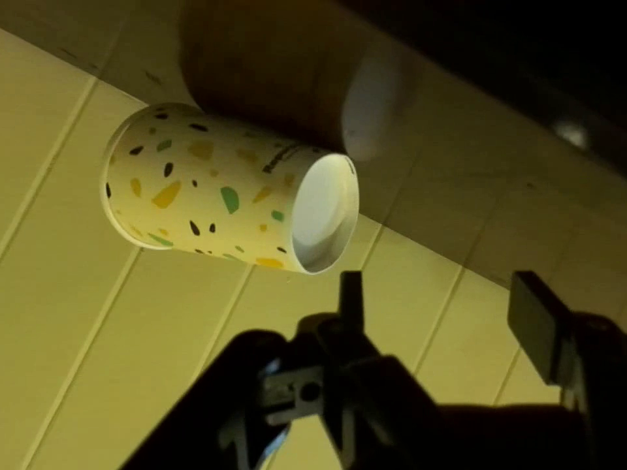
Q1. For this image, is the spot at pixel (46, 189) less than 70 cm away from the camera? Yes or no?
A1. Yes.

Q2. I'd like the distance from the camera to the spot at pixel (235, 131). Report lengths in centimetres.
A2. 23.7 cm.

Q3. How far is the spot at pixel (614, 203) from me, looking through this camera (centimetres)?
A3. 13.0 cm.

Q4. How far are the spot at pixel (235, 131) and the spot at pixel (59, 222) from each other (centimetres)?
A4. 20.9 cm.

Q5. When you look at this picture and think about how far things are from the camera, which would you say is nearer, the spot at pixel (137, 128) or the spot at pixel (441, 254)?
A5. The spot at pixel (137, 128).

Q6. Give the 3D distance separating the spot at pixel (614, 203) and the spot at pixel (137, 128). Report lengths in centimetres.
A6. 21.4 cm.

